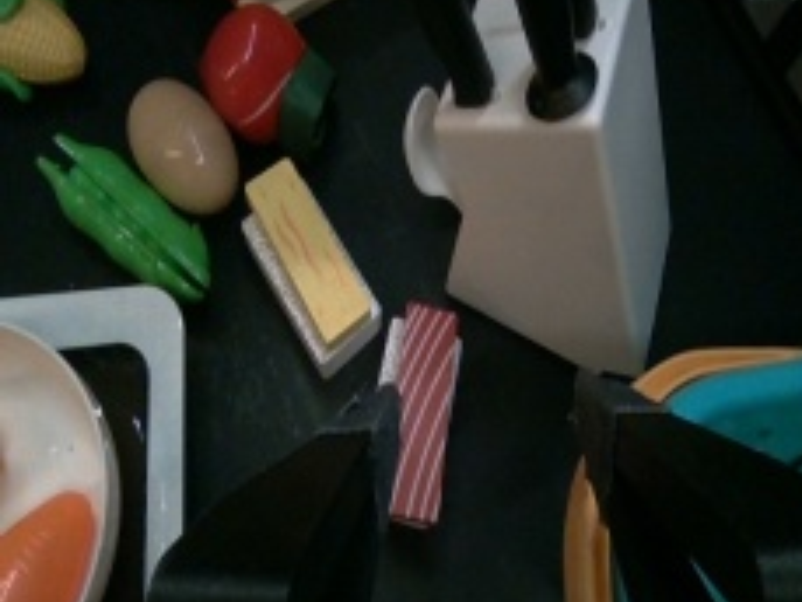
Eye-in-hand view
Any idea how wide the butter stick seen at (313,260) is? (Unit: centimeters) 4.2
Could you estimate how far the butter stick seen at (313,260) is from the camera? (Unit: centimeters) 26.8
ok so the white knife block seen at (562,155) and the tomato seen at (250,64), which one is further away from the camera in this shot tomato
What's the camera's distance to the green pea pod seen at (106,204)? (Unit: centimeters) 27.6
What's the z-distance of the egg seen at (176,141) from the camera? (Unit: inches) 10.9
